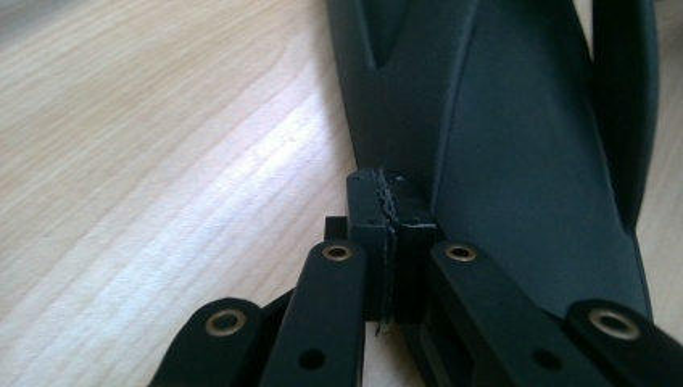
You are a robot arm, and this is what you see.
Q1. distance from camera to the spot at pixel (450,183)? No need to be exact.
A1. 0.12 metres.

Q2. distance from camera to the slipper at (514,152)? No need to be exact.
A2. 0.14 metres.

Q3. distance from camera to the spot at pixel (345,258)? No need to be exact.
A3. 0.07 metres.

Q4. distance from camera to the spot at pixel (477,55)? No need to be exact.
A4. 0.15 metres.

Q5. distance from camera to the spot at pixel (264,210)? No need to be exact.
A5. 0.12 metres.

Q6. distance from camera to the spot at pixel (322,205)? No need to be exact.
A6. 0.13 metres.

